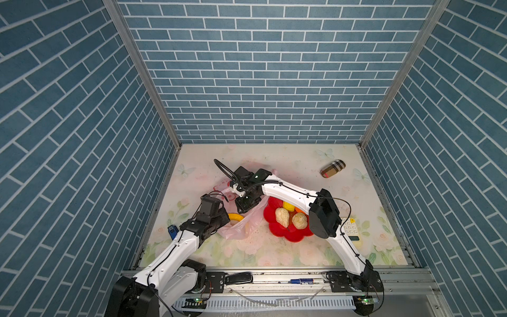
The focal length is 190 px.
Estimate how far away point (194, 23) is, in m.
0.766
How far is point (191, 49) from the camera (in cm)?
83.7
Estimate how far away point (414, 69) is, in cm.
86.1
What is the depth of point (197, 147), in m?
1.232
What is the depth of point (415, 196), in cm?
84.8
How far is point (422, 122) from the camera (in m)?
0.813
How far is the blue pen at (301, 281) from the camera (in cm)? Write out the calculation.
True size ≈ 9.8 cm
Edges: (288, 281), (314, 281)
Size in the image = 314 - 288 = 26 px
Distance from the camera = focal length × true size / size in the image = 190 × 9.8 / 26 = 71.6 cm
